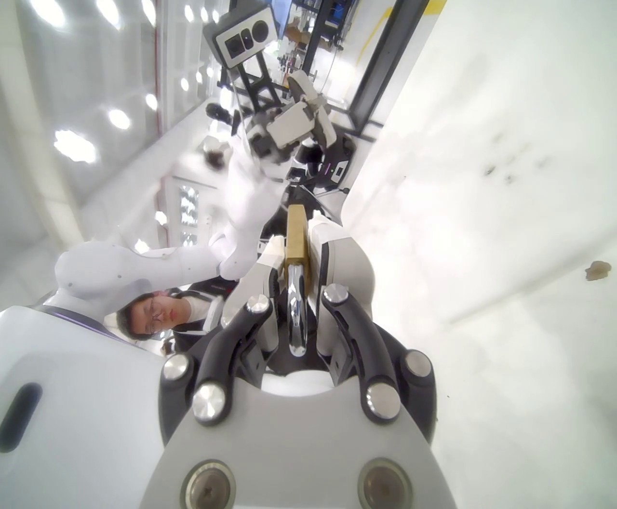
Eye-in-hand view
Operator: Point (58, 295) is how far from the camera? Use centimetres. Number only.
Robot: 35.8
Operator: From the camera's viewpoint, is point (416, 65) closer in than the lock seen at (295, 227)? (Y/N)
Robot: N
Operator: Does point (209, 193) sit beyond the 300 cm mark from the camera? (Y/N)
Robot: Y
Operator: What distance separates point (489, 467) from the camera? Use centimetres. Number only.
Robot: 15.5
Operator: What is the distance between the camera and point (459, 315)? Use centimetres. Number only.
Robot: 21.5
Operator: does point (172, 59) sit further than 300 cm away from the lens
(Y/N)
Robot: Y
Operator: Estimate the camera's range to point (132, 131). Use centimetres. Number only.
Robot: 366.3
Operator: I want to know how far the lock seen at (295, 227) is from point (172, 59). Use centimetres. Number only.
Robot: 545.8
